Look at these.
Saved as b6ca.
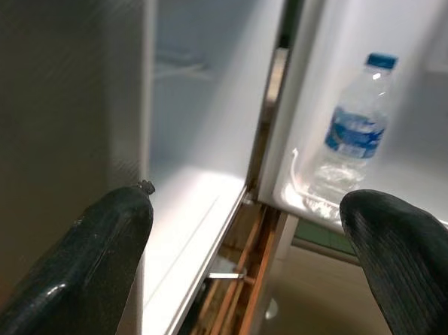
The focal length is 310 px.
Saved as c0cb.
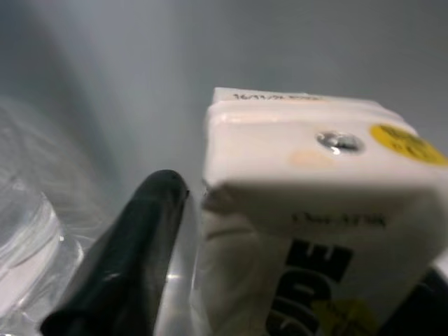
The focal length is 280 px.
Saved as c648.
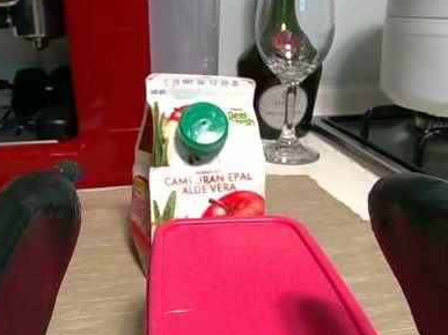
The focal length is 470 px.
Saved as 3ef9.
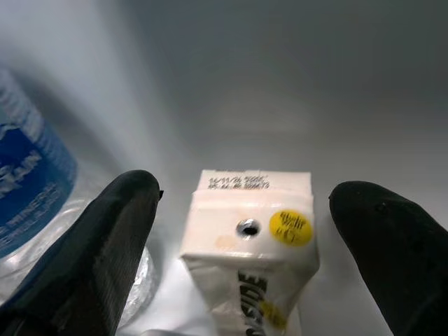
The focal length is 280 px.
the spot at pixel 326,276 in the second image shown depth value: 61mm
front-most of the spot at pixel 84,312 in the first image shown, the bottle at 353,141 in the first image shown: The spot at pixel 84,312 in the first image shown
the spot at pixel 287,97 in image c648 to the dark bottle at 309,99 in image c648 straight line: 60mm
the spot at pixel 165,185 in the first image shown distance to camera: 520mm
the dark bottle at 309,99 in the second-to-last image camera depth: 546mm
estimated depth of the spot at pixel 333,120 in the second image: 67mm
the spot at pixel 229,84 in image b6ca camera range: 464mm
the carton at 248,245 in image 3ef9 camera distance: 78mm
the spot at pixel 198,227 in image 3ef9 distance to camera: 85mm
